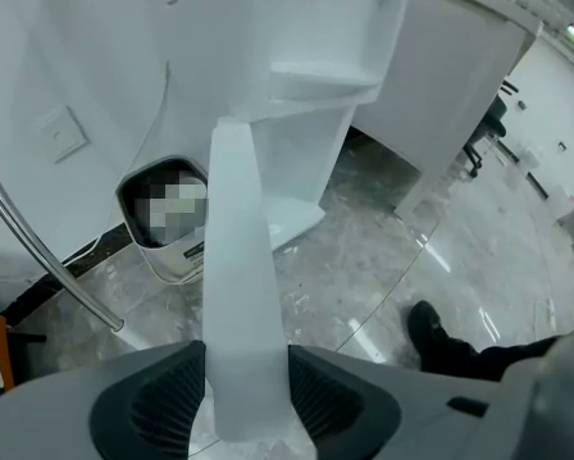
> Which object, the surface at 244,195 or the surface at 314,236, has more distance to the camera? Reply in plain English.
Of the surface at 244,195 and the surface at 314,236, the one sitting further away is the surface at 314,236.
> depth check: the surface at 288,213 vs the surface at 155,338, which is farther
Reply in plain English.
For the surface at 288,213 versus the surface at 155,338, the deeper object is the surface at 288,213.
> i need the depth for the surface at 274,260
A rough figure will do. Reply in plain English.
Measured from the camera, the surface at 274,260 is 55 cm away.
> From the surface at 288,213, how far is the surface at 140,186? A rough figure will do. Reply in plain English.
As the crow flies, the surface at 288,213 to the surface at 140,186 is 41 cm.
> Range to the surface at 350,276? A rough figure will do. Reply in plain English.
From the lens, the surface at 350,276 is about 57 cm away.
> the depth at the surface at 140,186? A rough figure will do. Reply in plain English.
The surface at 140,186 lies at roughly 39 cm from the camera.
> Quick check: how far is the surface at 350,276 from the surface at 314,236? A rough figure will do. Reply in plain English.
A straight line from the surface at 350,276 to the surface at 314,236 would be 17 cm long.
